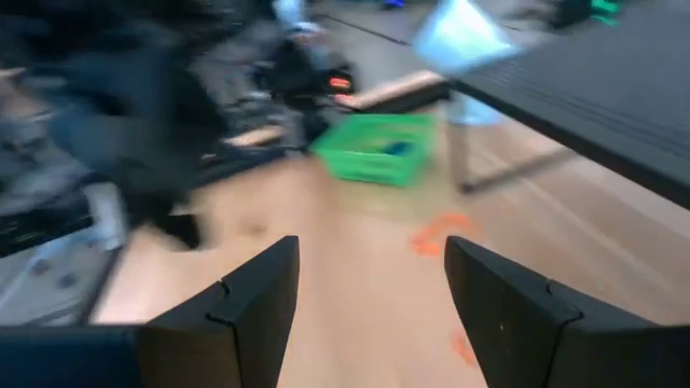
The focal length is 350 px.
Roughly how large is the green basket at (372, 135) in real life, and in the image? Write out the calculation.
Real span ≈ 16.9 cm
Edge pixels: (313, 150), (429, 150)
Span in the image = 429 - 313 = 116 px
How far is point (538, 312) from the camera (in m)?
0.07
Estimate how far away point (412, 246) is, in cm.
38.8
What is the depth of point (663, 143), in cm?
18.3
